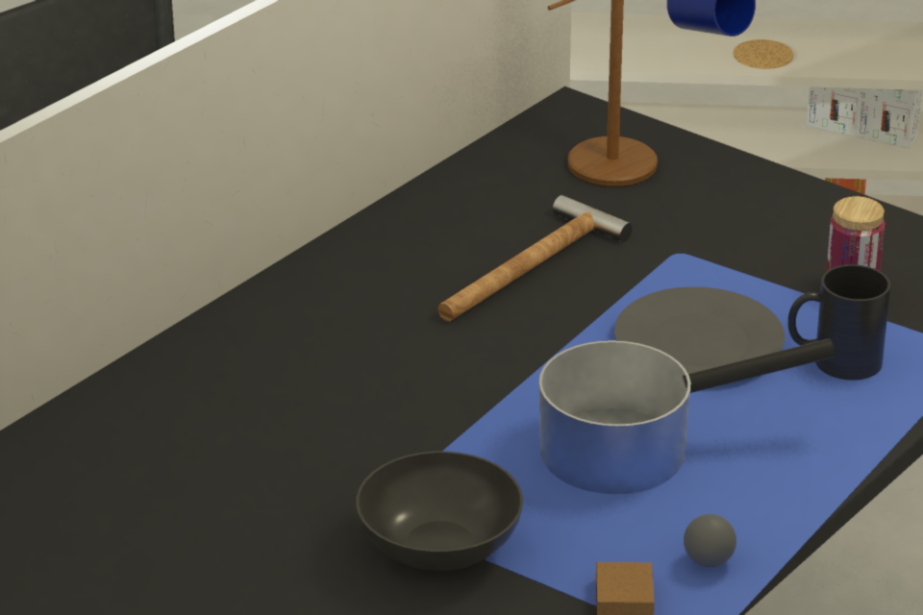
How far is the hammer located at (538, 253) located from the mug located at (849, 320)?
Around 44 centimetres.

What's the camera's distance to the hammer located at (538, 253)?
Around 331 centimetres.

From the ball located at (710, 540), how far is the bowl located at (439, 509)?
Around 31 centimetres.

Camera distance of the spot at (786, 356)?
Around 294 centimetres.

